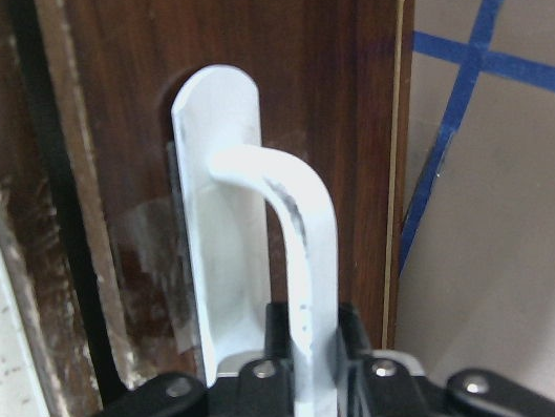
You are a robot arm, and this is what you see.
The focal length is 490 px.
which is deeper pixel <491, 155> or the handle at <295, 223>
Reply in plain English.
Of pixel <491, 155> and the handle at <295, 223>, the one with the larger depth is pixel <491, 155>.
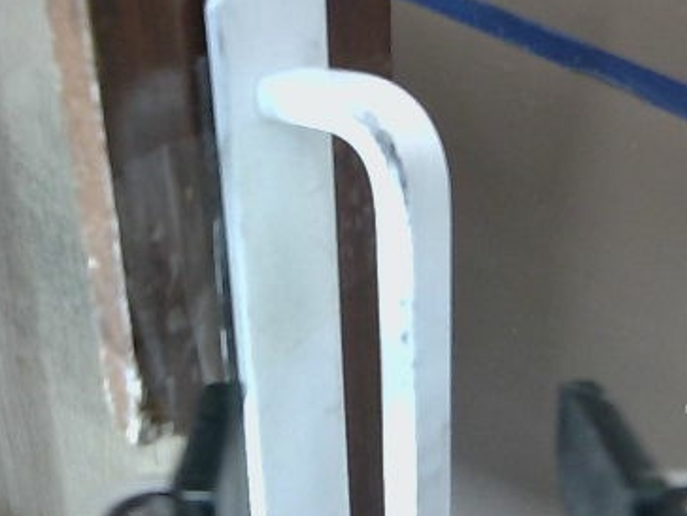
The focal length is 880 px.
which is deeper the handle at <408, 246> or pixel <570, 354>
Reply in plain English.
Of the handle at <408, 246> and pixel <570, 354>, the one with the larger depth is pixel <570, 354>.
